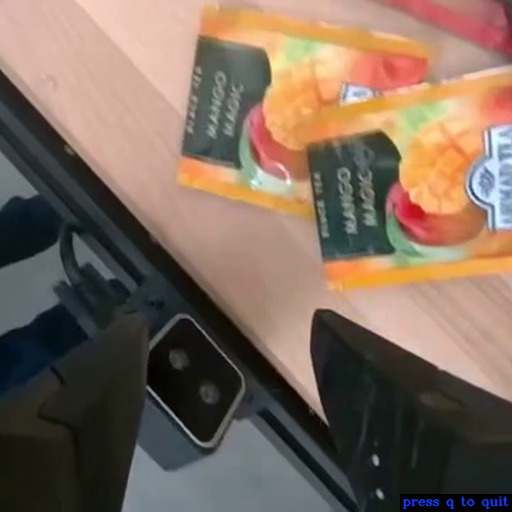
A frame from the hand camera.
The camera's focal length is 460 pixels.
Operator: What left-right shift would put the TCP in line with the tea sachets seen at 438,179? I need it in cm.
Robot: Probably 7.0 cm right.
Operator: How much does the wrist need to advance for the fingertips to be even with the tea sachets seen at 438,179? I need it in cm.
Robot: Around 5.4 cm to go.
